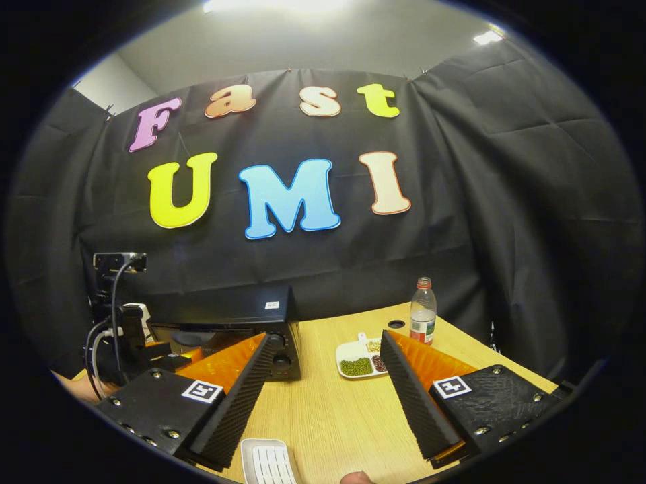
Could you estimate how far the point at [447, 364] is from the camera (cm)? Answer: Around 8.2 centimeters.
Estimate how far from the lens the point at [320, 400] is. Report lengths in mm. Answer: Around 302 millimeters.
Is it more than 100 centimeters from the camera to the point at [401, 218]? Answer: No.
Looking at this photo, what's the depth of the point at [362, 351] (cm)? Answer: Around 44.8 centimeters.
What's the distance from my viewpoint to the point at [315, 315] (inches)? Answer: Around 28.0 inches.
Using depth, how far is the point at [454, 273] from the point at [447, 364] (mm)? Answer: Around 835 millimeters.
